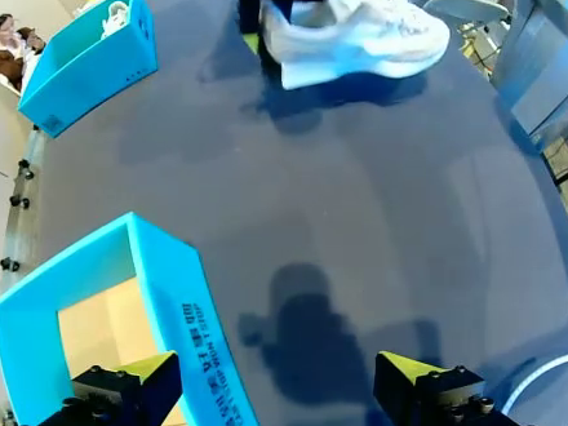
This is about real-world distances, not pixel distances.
The straight-line distance between the point at <137, 358> and the point at <196, 203> is 9.0 inches.
The point at <440, 69> lies at roughly 16.9 inches from the camera.
Seen from the camera, the point at <196, 203> lies at a depth of 14.2 inches.
Comparing how far the point at <415, 45> and the point at <191, 109> are from the camera, the farther is the point at <191, 109>.
Along the camera's viewing axis, the point at <275, 138> is 15.1 inches out.
The point at <137, 358> has a depth from the camera of 11.4 inches.
The distance between the camera and the point at <217, 160> comes out to 15.0 inches.
